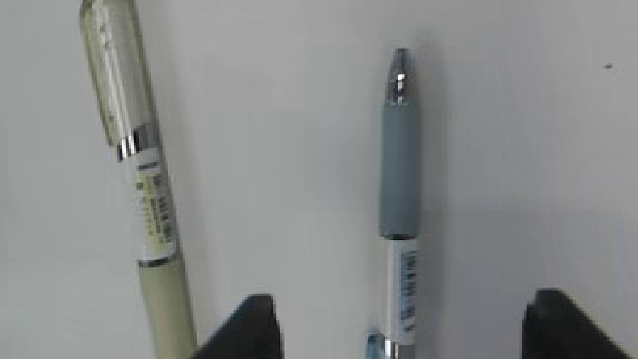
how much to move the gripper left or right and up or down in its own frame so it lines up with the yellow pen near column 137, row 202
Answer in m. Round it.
0.08 m left; 0.03 m down.
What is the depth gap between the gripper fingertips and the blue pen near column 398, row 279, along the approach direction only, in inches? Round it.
About 4 in.
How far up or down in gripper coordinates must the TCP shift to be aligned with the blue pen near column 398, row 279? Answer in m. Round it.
0.05 m down.
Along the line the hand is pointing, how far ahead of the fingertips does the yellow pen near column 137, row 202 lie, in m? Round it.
About 0.10 m.
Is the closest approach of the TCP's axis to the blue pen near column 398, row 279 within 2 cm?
No.
